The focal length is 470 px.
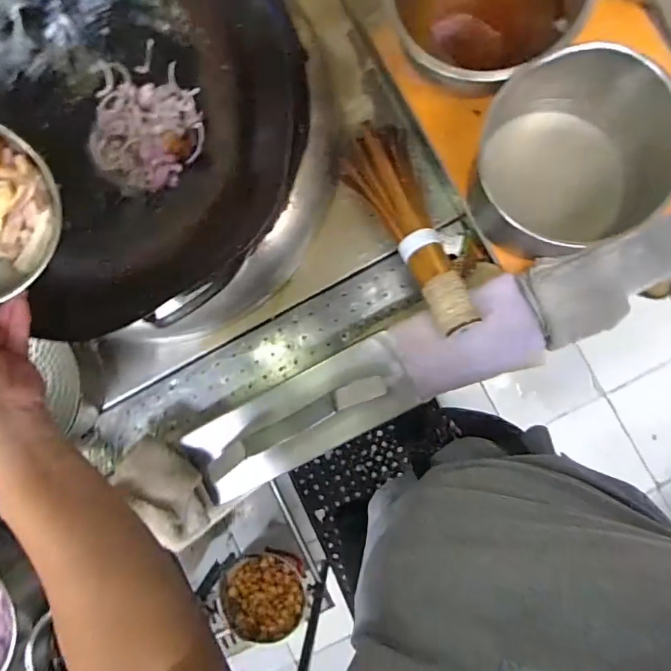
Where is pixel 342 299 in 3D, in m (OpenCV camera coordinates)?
(0.010, -0.049, 0.624)

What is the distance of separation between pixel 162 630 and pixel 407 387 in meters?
0.346

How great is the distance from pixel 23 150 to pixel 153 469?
349 millimetres

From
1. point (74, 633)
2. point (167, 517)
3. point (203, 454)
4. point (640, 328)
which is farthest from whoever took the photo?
point (640, 328)

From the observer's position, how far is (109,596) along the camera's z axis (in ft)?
1.128

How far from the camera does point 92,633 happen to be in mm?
330

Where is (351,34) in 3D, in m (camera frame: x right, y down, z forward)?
(0.021, -0.394, 0.610)

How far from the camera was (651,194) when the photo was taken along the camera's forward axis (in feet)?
1.600

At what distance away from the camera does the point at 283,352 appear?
62.9 centimetres

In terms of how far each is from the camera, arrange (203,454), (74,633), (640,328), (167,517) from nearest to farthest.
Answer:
(74,633) < (167,517) < (203,454) < (640,328)

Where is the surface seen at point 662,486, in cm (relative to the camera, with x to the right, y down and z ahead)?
(84.6, 39.0, 120.7)

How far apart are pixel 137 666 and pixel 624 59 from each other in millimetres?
631

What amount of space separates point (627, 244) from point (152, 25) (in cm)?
58.8

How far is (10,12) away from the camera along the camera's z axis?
0.496 meters

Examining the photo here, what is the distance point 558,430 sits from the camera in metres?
1.272

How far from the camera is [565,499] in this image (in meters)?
0.399

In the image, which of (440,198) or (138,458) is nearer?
(138,458)

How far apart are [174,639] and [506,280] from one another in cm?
46.8

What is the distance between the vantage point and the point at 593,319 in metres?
0.525

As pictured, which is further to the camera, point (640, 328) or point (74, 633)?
point (640, 328)

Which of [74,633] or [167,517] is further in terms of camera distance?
[167,517]

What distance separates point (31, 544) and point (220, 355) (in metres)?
0.331

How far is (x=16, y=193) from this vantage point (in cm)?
39.0
